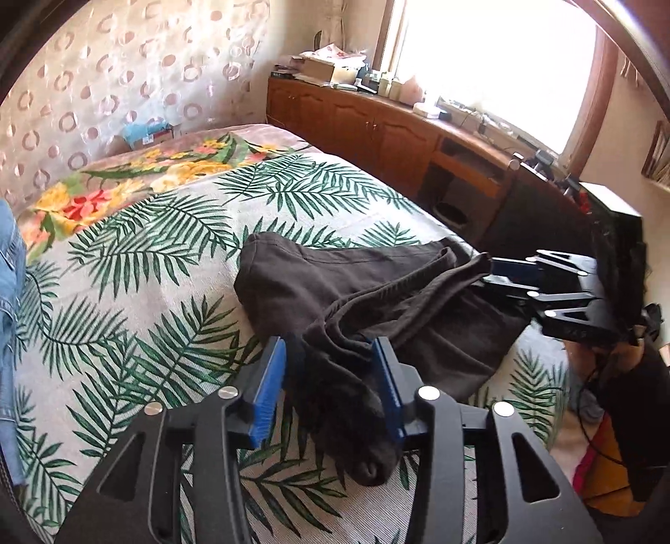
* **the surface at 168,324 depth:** 6.1 in.
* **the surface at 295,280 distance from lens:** 6.7 in.
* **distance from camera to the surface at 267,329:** 5.9 in.
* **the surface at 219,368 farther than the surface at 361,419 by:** 1.3 in.
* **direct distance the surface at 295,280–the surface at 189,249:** 4.3 in.
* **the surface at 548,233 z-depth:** 20.3 in.
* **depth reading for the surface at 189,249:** 8.0 in.
